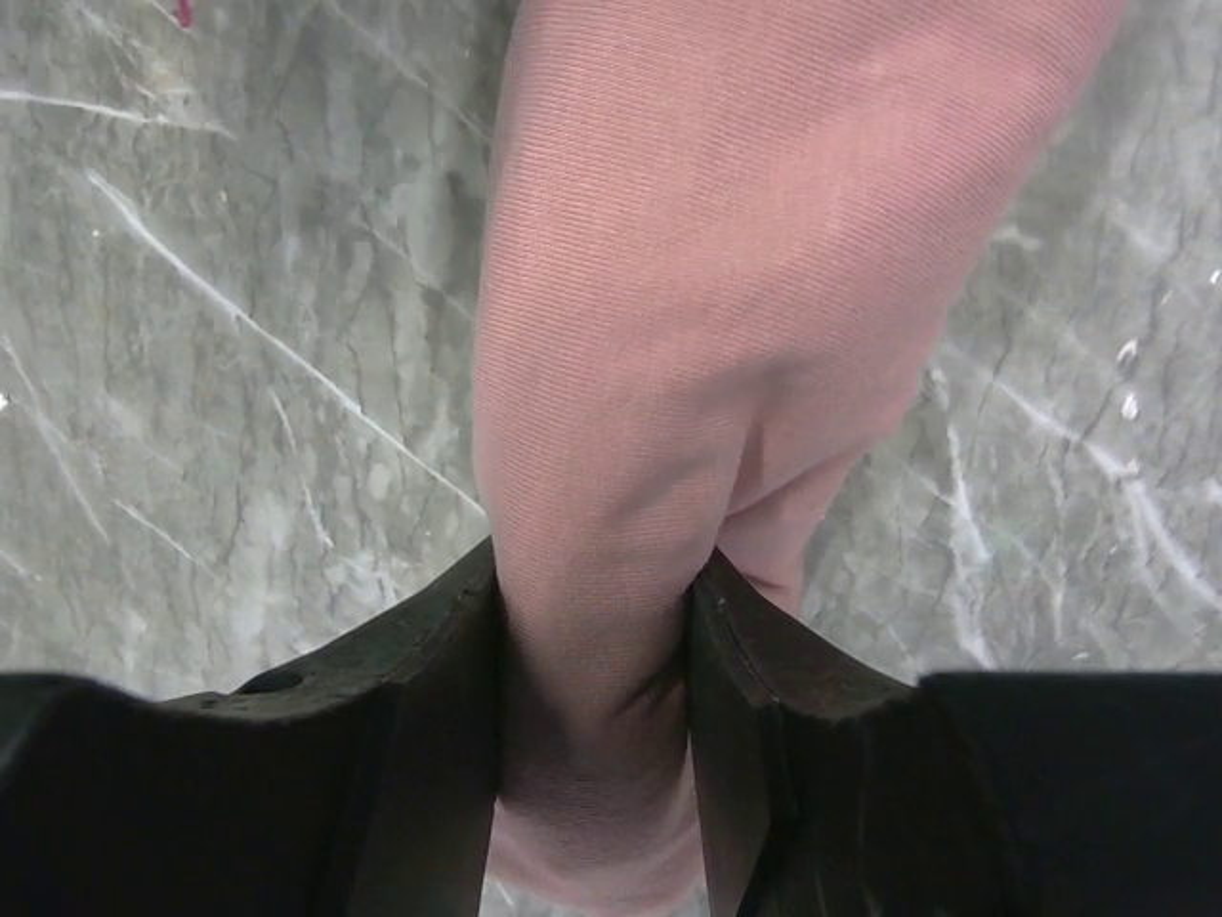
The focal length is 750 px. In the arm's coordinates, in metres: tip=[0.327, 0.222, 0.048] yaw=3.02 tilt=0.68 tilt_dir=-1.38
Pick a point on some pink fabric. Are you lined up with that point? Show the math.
Pink fabric: at (753, 191)
Spot straight below the gripper: (599, 547)
Gap right in the image ≈ 0.030 m
Gap up in the image ≈ 0.064 m
Image right, in the arm's axes = (cos(yaw), sin(yaw)) = (cos(3.02), sin(3.02)) = (-0.993, 0.121)
Image up, in the arm's axes = (-sin(yaw), cos(yaw)) = (-0.121, -0.993)
Move = gap right * image right + gap up * image up = 0.030 * (-0.993, 0.121) + 0.064 * (-0.121, -0.993) = (-0.038, -0.060) m
New position = tip + move = (0.327, 0.222) + (-0.038, -0.060) = (0.289, 0.162) m
Distance to move = sqrt((-0.038)^2 + (-0.060)^2) = 0.071 m
Lined up (within 0.02 m)? 0.071 >= 0.02, so no
